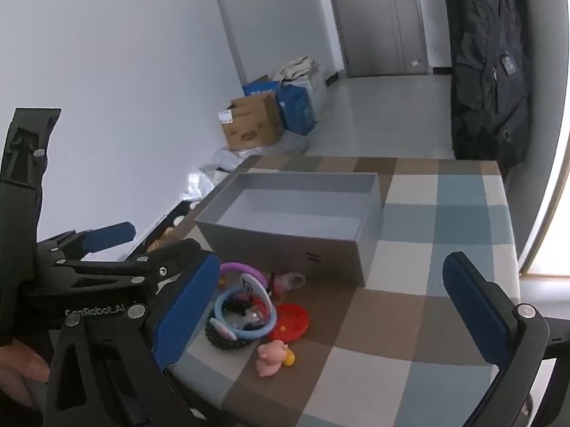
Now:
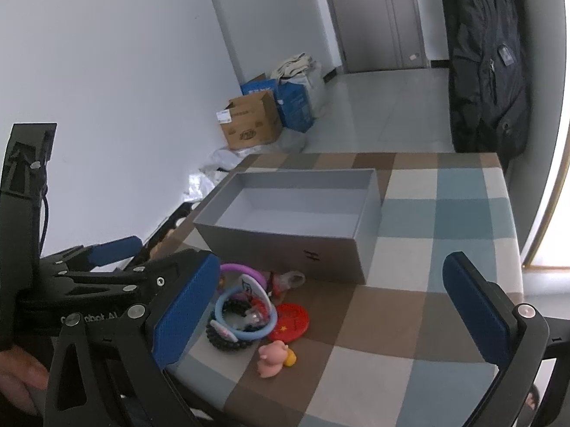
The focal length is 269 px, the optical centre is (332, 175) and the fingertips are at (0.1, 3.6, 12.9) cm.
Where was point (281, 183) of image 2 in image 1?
[284, 184]
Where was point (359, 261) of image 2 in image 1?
[360, 263]
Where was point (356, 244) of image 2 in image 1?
[357, 246]
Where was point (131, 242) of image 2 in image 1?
[124, 228]
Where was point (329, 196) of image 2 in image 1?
[328, 195]
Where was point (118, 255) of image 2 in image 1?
[111, 242]
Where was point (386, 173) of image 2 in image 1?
[387, 178]
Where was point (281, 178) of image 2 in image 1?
[283, 179]
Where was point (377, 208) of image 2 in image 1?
[378, 212]
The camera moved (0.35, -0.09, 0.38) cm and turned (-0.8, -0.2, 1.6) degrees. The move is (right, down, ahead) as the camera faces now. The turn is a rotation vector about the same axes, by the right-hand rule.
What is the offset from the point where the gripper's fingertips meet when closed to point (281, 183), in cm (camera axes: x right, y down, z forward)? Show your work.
In image 1: (284, 184)
Lens distortion: small
With the camera's turn undone = (284, 184) rotated by (0.8, 0.2, -1.6) degrees = (285, 182)
Disparity in x = 285 - 281 = 4 px, too small to triangulate
Depth by eye ≈ 31.6 cm
Right of the camera = (x - centre x) × depth / focal length = (281 - 332) × 31.6 / 269 = -6.0 cm
Down from the camera = (y - centre y) × depth / focal length = (183 - 175) × 31.6 / 269 = 0.9 cm
From the fingertips = (right, down, depth) - fingertips = (-6.0, 0.9, 31.6) - (0.1, 3.6, 12.9) = (-6.1, -2.7, 18.7) cm
Would the fingertips close on that exact spot? no
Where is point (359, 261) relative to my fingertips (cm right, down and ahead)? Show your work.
In image 1: (360, 263)
Lens distortion: small
With the camera's turn undone = (360, 263) rotated by (0.8, 0.2, -1.6) degrees = (363, 258)
Disparity in x = 363 - 359 = 4 px, too small to triangulate
Depth by eye ≈ 20.8 cm
Right of the camera ≈ 2.1 cm
Down from the camera ≈ 6.9 cm
From the fingertips = (right, down, depth) - fingertips = (2.1, 6.9, 20.8) - (0.1, 3.6, 12.9) = (2.0, 3.3, 7.9) cm
Would the fingertips close on that exact spot? no
